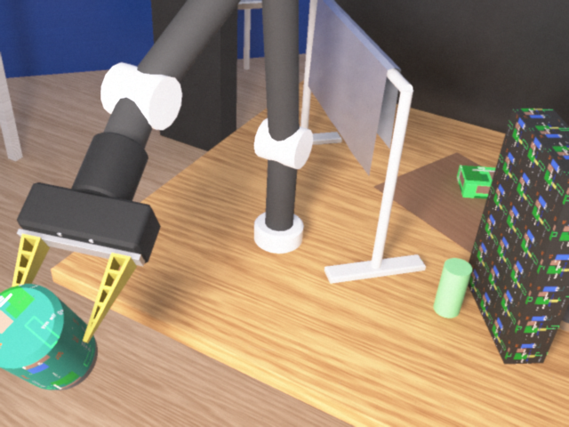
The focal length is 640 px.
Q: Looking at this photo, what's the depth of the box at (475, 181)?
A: approximately 120.8 cm
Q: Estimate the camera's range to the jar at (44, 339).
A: approximately 55.6 cm
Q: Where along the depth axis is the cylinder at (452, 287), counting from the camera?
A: approximately 91.9 cm
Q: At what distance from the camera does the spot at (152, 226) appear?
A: approximately 66.3 cm
